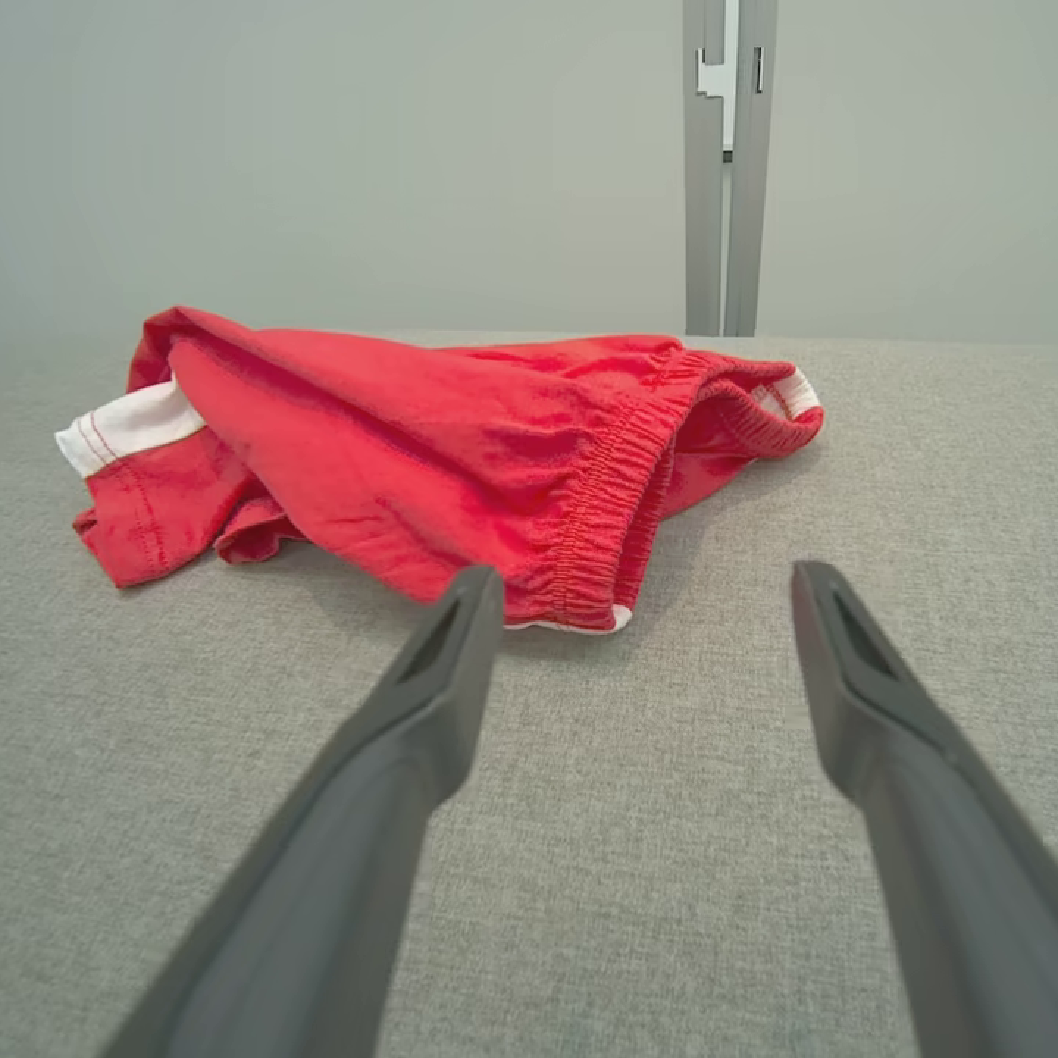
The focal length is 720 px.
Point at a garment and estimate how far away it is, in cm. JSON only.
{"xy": [506, 457], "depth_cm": 22.8}
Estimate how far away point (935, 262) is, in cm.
69.4
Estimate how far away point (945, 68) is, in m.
0.601
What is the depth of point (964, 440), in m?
0.334
